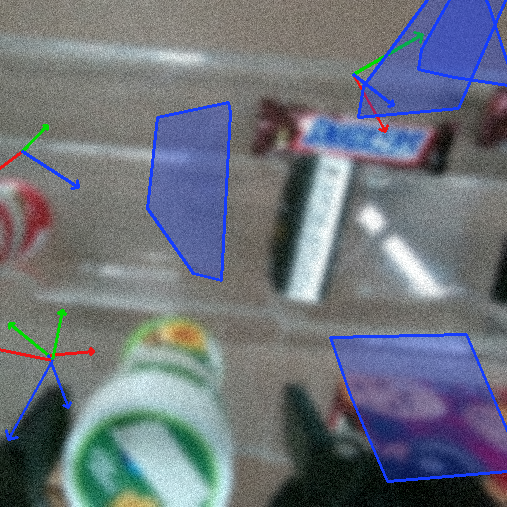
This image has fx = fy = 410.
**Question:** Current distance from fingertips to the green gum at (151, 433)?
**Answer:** ~33 millimeters

